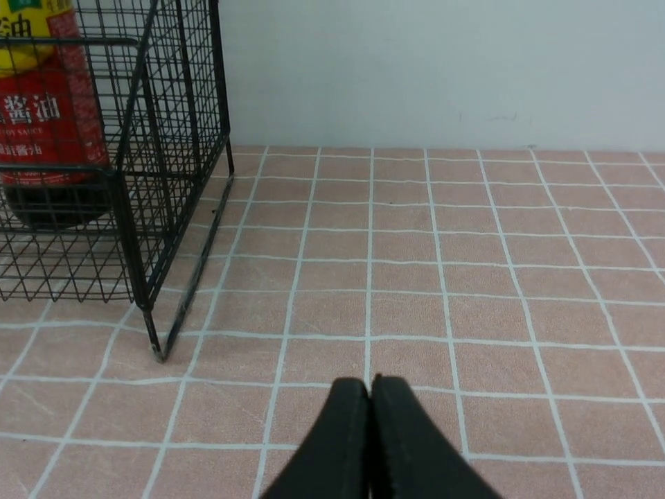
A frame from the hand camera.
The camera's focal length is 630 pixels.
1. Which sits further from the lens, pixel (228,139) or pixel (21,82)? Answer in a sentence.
Seen from the camera, of pixel (21,82) and pixel (228,139) the further one is pixel (228,139).
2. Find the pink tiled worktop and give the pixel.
(516,277)
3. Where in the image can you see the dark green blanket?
I can't tell, because I don't see any dark green blanket.
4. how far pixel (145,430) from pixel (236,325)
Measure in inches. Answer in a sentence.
The straight-line distance between pixel (145,430) and pixel (236,325) is 3.6 inches.
